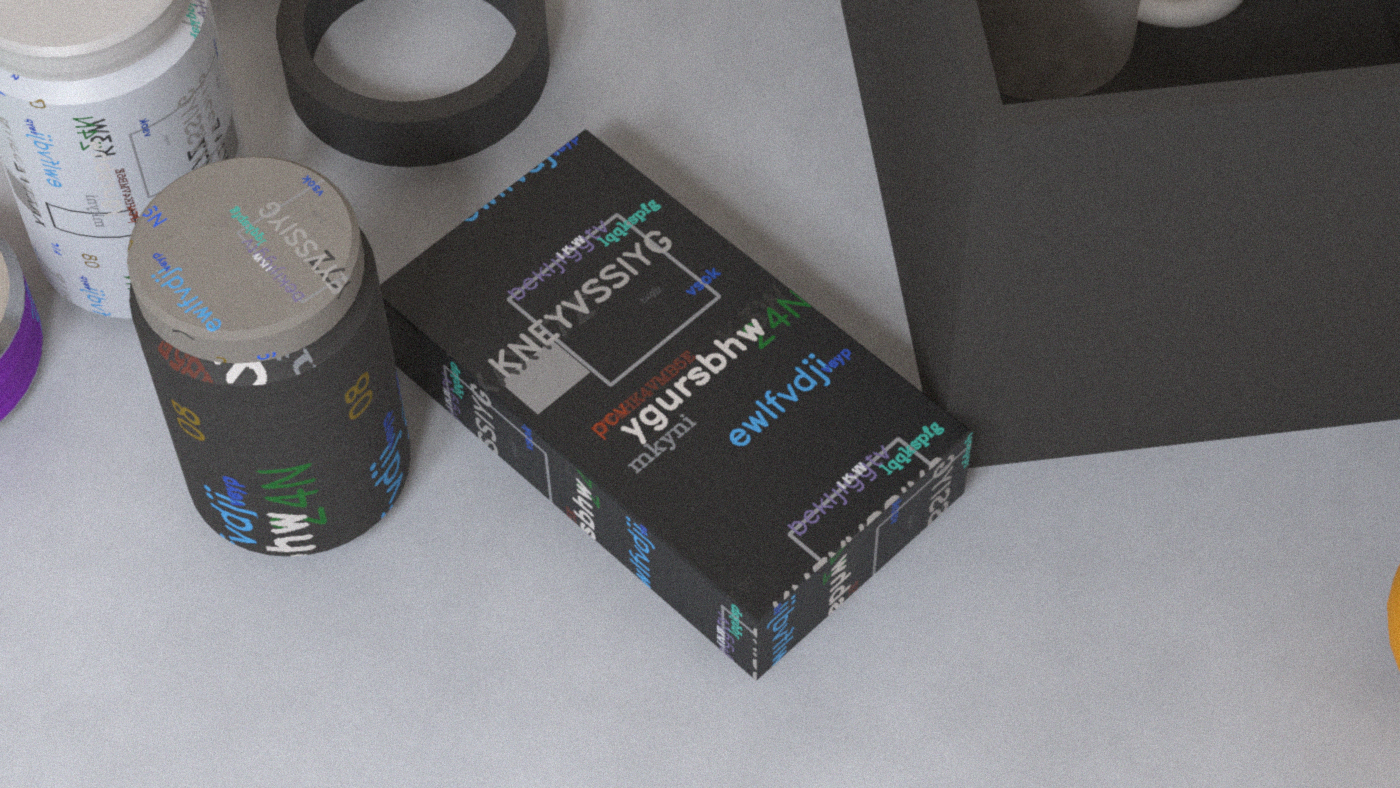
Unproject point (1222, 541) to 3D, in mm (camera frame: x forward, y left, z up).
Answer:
(824, -165, -46)

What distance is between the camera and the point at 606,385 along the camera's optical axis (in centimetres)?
81.5

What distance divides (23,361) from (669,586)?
0.226m

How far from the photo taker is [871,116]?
906 millimetres

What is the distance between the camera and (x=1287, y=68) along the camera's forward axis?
3.050 feet

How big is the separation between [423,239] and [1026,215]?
0.247 metres

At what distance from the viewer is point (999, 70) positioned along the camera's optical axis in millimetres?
916

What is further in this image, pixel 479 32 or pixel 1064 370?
pixel 479 32

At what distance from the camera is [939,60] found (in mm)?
751

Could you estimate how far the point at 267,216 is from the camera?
74.8cm

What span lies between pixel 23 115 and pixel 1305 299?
390 mm

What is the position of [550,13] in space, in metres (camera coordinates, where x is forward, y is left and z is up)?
(0.953, 0.054, 0.139)

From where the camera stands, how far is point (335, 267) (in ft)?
2.420

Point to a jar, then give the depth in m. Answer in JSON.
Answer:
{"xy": [270, 354], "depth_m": 0.734}

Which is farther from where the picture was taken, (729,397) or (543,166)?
(543,166)

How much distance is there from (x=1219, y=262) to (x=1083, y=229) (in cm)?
4.9

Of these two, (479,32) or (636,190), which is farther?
(479,32)

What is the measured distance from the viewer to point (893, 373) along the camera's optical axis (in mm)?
816
